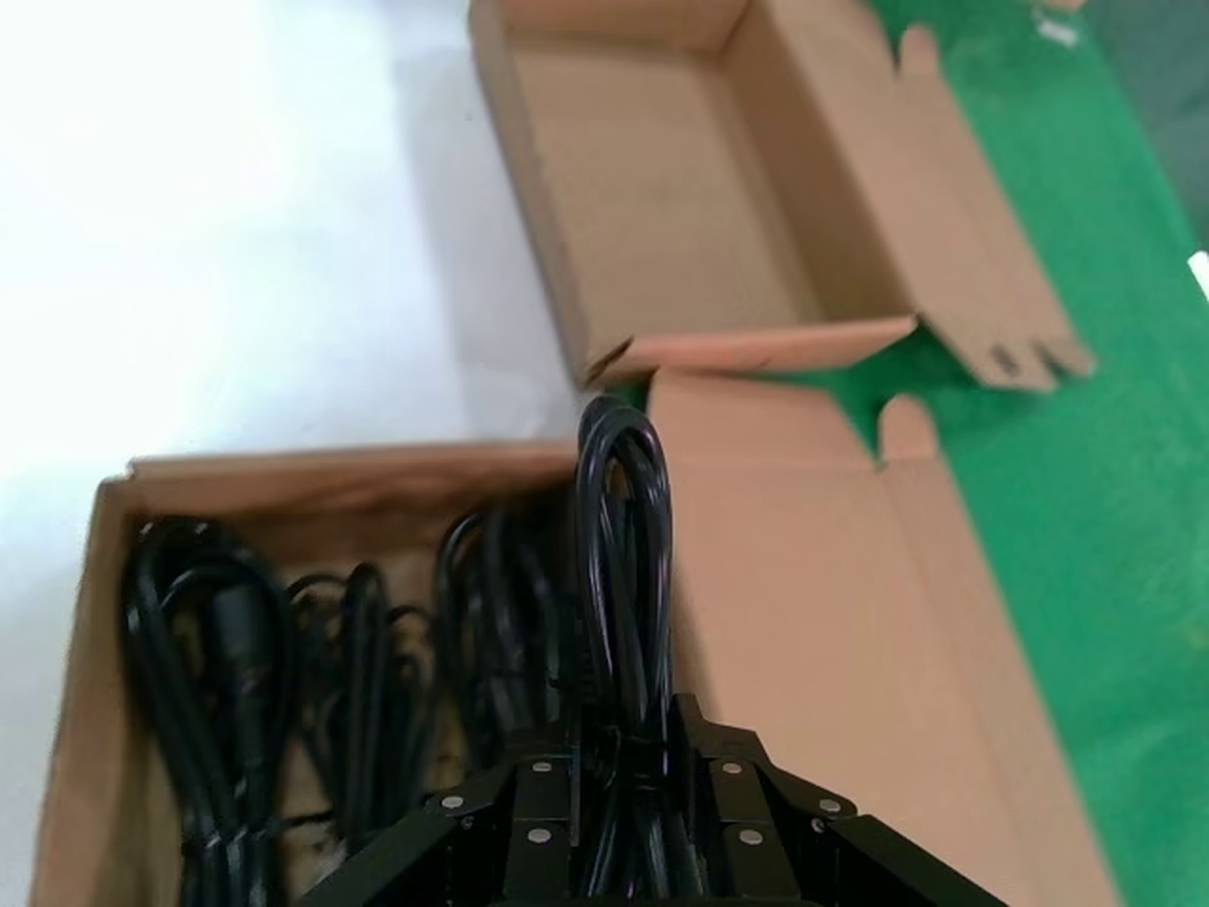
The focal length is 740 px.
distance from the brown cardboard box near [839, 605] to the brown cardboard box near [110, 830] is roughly 29.7 centimetres
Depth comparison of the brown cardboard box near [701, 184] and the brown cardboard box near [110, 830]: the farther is the brown cardboard box near [701, 184].
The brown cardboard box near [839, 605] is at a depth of 35.8 centimetres.
